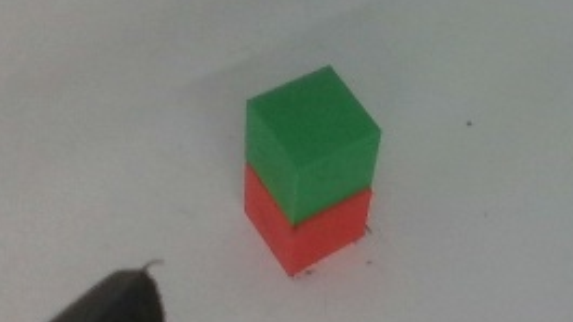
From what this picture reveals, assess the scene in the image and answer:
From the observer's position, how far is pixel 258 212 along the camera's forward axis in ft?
1.805

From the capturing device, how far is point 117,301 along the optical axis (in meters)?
0.110

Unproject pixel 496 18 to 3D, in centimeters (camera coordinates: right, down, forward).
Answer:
(14.3, -9.8, 65.9)

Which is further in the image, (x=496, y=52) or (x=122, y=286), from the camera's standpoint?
(x=496, y=52)

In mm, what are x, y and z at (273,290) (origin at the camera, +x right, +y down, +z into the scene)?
(-6, 70, 545)

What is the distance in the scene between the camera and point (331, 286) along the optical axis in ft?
1.792

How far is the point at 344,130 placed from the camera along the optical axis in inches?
18.97

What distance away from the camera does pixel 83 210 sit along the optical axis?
0.575m

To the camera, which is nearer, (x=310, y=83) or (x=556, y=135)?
(x=310, y=83)

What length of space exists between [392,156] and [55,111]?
20.3 cm

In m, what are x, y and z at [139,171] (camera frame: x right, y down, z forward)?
(-0.084, 0.006, 0.590)

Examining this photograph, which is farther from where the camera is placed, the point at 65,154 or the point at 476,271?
the point at 65,154

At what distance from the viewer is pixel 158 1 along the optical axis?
26.28 inches

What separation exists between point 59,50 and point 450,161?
0.838ft

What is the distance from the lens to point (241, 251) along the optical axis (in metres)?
0.559

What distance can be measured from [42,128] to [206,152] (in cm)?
9.7

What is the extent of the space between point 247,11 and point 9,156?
0.174 meters

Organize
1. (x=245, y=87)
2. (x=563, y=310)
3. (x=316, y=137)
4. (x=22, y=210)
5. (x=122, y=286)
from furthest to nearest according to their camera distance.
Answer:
(x=245, y=87), (x=22, y=210), (x=563, y=310), (x=316, y=137), (x=122, y=286)

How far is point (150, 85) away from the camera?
0.627m

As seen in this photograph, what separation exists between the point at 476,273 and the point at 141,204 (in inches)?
7.62

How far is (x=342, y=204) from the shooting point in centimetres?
52.0

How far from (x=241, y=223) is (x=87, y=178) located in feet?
0.304

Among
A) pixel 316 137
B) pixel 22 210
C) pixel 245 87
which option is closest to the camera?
pixel 316 137
